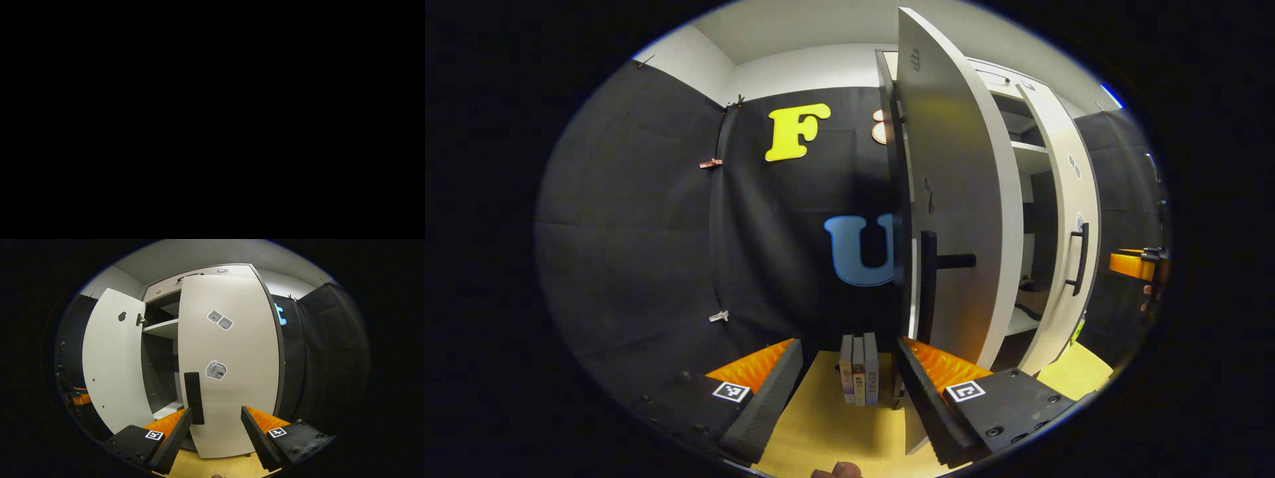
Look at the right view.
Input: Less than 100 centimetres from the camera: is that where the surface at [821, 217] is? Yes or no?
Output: Yes.
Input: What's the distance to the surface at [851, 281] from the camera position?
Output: I'd estimate 87.7 centimetres.
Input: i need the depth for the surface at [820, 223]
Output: 86.0 centimetres from the camera.
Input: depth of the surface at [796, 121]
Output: It's 82.3 centimetres away.
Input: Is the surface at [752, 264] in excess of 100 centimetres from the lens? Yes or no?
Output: No.
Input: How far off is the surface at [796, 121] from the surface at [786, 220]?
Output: That's roughly 54.5 centimetres.
